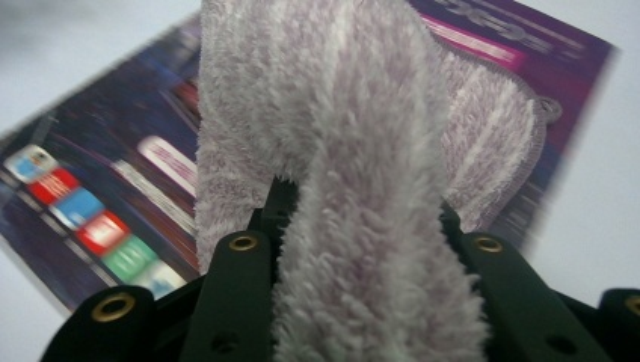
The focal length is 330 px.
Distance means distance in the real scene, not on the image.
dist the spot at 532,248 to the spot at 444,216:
2.8 inches
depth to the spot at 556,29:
7.6 inches
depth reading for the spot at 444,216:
3.3 inches
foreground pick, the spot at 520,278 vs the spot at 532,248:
the spot at 520,278
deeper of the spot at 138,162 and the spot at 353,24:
the spot at 138,162
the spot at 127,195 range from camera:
4.8 inches
